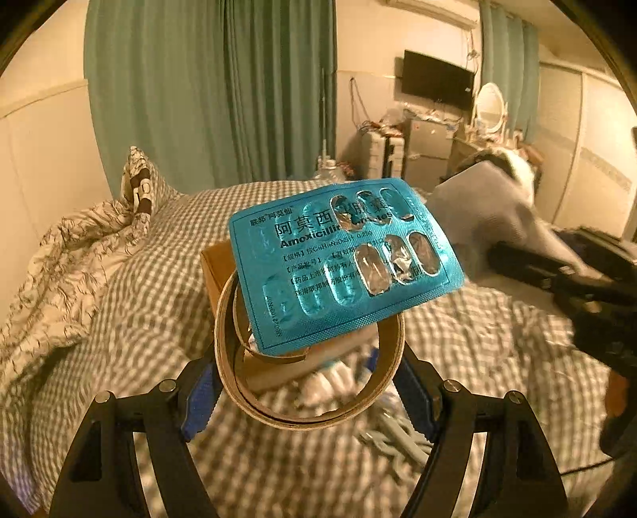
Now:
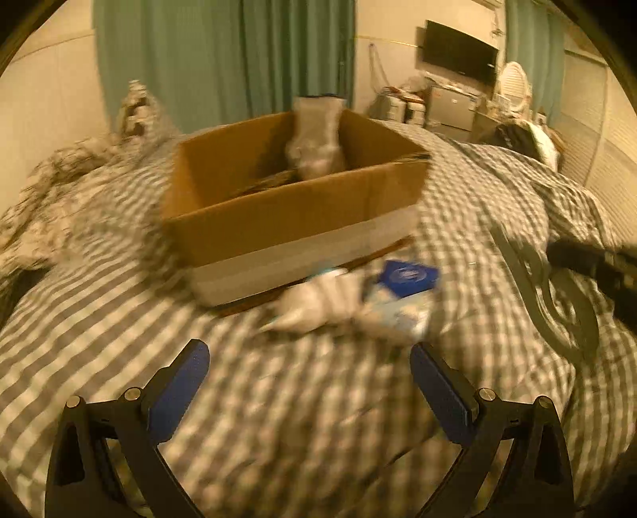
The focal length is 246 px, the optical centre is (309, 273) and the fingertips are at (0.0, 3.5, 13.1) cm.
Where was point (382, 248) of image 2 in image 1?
[371, 336]
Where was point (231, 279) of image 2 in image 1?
[265, 373]
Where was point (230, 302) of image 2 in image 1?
[265, 387]
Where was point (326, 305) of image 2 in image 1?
[334, 386]
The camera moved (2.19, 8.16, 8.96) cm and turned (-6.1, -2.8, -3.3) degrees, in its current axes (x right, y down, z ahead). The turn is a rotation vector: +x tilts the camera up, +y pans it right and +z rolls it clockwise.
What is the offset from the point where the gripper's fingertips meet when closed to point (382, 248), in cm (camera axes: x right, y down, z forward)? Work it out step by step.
In image 1: (371, 336)
Lens distortion: too large to triangulate
Estimated depth ≈ 23.0 cm
Right of the camera ≈ 7.1 cm
Down from the camera ≈ -2.4 cm
Offset = (right, down, depth) − fingertips = (7.1, -2.4, 23.0) − (0.0, 3.5, 13.1) = (7.1, -5.9, 9.9) cm
Is that point where the fingertips would close? no
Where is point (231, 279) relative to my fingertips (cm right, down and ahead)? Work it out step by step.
In image 1: (265, 373)
Lens distortion: too large to triangulate
Estimated depth ≈ 17.7 cm
Right of the camera ≈ -5.8 cm
Down from the camera ≈ 0.5 cm
Offset = (right, down, depth) − fingertips = (-5.8, 0.5, 17.7) − (0.0, 3.5, 13.1) = (-5.8, -3.0, 4.6) cm
Is that point where the fingertips would close? no
